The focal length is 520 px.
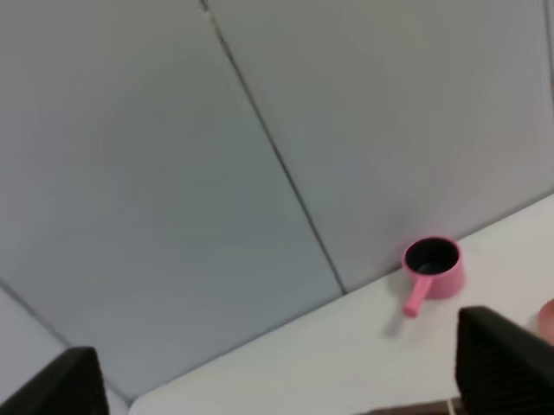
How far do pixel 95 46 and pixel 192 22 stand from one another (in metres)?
0.105

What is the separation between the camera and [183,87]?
1.979 feet

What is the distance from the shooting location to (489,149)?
0.782 metres

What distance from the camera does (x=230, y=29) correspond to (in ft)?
1.914

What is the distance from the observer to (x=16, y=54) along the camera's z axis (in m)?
0.541

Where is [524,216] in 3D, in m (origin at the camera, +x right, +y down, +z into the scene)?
(0.405, 0.010, 0.886)

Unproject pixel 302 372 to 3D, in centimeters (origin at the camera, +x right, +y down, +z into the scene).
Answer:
(3.1, 24.4, 79.7)

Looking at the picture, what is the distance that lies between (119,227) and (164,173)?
0.320 feet

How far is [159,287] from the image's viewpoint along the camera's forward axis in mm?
756

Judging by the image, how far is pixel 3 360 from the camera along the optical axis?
26.39 inches

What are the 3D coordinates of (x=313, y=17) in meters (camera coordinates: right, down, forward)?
(0.037, -0.221, 0.603)

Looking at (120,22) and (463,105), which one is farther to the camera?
(463,105)

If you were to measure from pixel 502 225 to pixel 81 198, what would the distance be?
2.161ft

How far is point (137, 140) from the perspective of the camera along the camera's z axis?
24.56 inches

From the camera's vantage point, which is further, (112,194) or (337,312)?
(337,312)

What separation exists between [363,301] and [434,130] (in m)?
0.303

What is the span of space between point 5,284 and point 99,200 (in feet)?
0.574

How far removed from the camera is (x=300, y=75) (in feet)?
2.086

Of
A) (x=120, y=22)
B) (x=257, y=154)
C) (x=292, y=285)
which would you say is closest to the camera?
(x=120, y=22)

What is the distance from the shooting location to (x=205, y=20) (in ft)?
1.869

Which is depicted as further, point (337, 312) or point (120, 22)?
point (337, 312)

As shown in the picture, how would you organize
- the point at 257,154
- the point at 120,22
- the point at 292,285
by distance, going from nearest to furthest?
the point at 120,22 → the point at 257,154 → the point at 292,285

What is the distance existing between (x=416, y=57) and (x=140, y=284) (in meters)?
0.482
